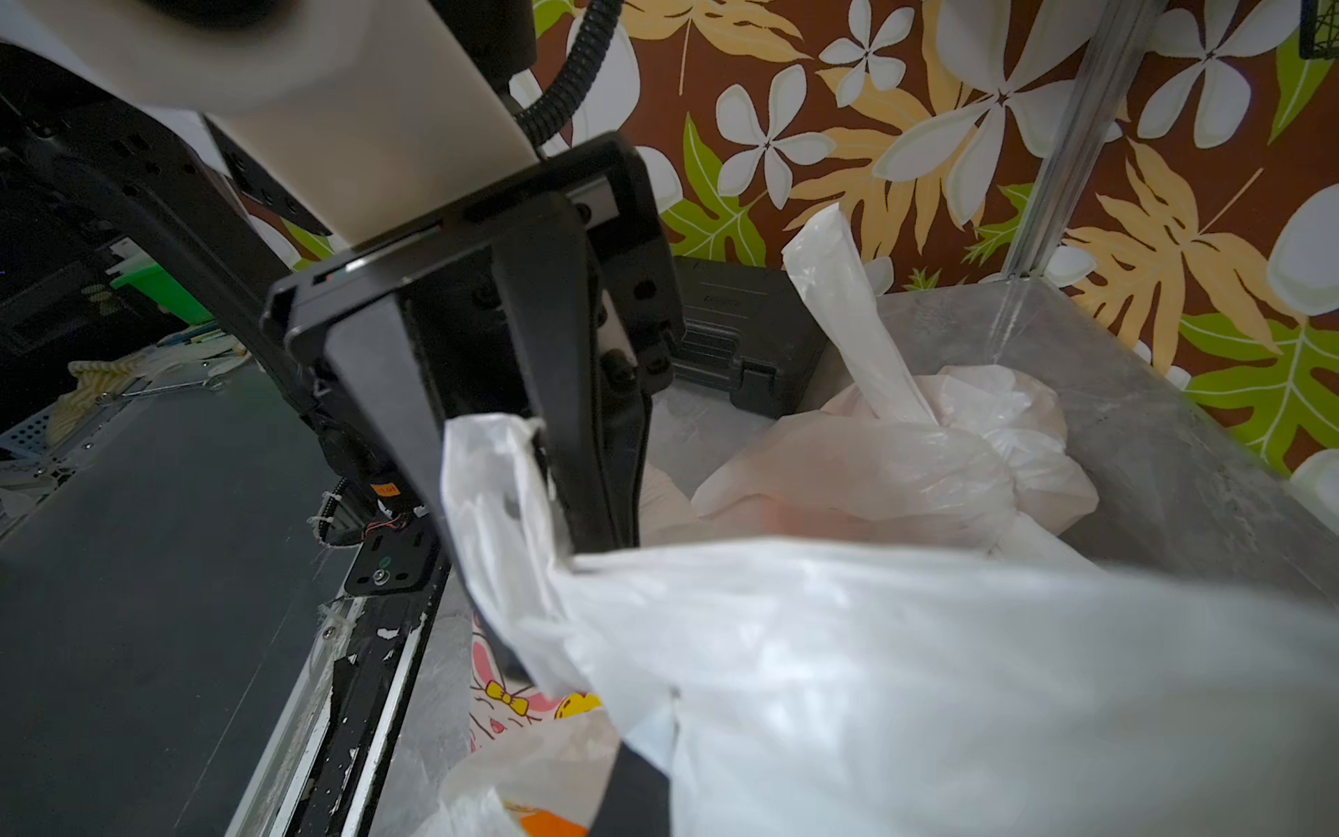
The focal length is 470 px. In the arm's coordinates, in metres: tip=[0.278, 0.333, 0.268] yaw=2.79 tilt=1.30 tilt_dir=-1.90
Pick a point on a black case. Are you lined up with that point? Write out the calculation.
Black case: pixel (750, 347)
Spot straight below the gripper: below the image
Offset right in the image ≈ 0.068 m
Offset up in the image ≈ 0.368 m
Image right, in the arm's axes = (cos(yaw), sin(yaw)) = (cos(2.79), sin(2.79)) = (-0.939, 0.344)
Image up, in the arm's axes = (-sin(yaw), cos(yaw)) = (-0.344, -0.939)
Move = offset right * image right + offset up * image up = 0.068 * (-0.939, 0.344) + 0.368 * (-0.344, -0.939) = (-0.190, -0.322) m
Target = tip + move = (0.278, 0.333) + (-0.190, -0.322) = (0.088, 0.011) m
Length of the move = sqrt((-0.190)^2 + (-0.322)^2) = 0.374 m
Lined up (within 0.02 m)? 0.374 >= 0.02, so no
